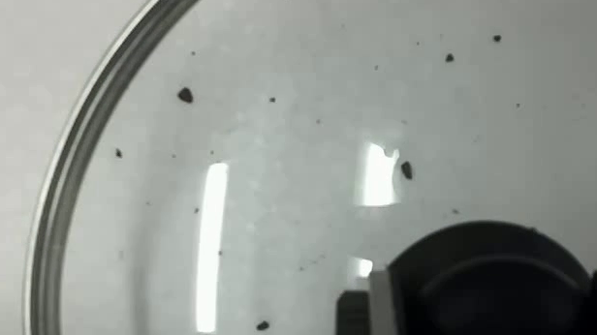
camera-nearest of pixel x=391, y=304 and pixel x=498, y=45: pixel x=391, y=304
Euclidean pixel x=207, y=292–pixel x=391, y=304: 14.2 cm
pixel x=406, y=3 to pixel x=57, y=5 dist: 13.0 cm
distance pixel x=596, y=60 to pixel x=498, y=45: 3.8 cm
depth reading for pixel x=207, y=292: 27.3 cm
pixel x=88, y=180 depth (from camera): 27.7 cm
